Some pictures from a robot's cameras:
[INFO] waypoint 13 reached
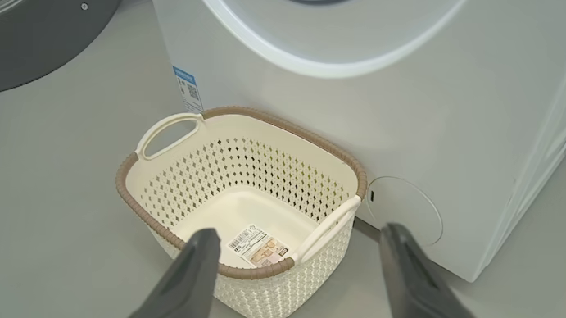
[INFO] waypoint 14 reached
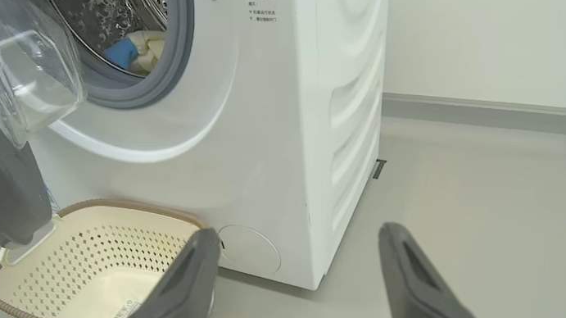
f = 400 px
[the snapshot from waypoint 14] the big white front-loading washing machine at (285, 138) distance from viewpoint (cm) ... 47
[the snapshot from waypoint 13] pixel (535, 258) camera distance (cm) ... 53
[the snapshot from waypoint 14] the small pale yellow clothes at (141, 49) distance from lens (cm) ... 66
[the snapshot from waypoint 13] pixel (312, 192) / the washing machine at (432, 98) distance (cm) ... 25
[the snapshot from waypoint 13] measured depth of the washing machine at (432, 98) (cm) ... 38
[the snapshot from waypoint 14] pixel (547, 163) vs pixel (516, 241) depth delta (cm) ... 19
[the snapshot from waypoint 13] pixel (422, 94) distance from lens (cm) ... 39
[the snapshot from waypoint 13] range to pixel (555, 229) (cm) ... 56
